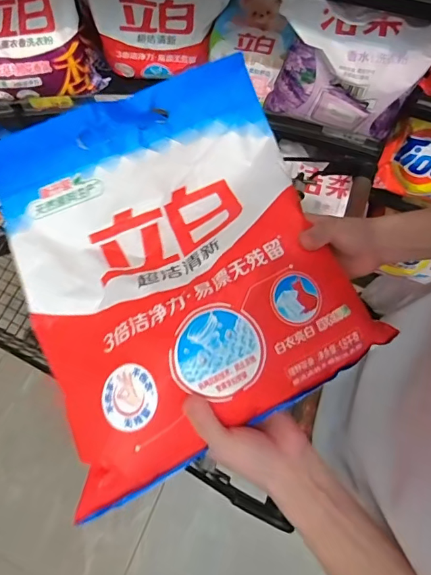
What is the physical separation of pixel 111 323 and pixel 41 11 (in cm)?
72.7

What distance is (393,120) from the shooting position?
79.6 cm

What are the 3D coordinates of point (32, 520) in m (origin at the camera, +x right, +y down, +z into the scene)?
(-0.509, 0.599, 1.460)

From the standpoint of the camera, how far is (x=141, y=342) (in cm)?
38.6

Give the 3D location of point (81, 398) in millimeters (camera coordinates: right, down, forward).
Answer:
(-108, 79, 399)

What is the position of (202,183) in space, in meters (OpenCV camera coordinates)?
(-0.013, -0.117, 0.454)

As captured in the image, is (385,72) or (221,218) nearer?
(221,218)

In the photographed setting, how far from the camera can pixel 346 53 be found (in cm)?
67.8

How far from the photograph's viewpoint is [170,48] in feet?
2.852

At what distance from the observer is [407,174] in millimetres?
885

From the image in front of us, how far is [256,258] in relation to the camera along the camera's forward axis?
383 millimetres

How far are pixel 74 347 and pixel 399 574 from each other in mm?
293

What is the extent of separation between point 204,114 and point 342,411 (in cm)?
37.2

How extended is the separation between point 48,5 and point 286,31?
0.480m

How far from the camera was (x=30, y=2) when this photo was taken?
2.518ft

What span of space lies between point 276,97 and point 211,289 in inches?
23.54

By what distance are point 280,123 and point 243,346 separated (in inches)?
26.40

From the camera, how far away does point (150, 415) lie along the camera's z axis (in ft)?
1.238

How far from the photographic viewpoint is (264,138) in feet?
1.514
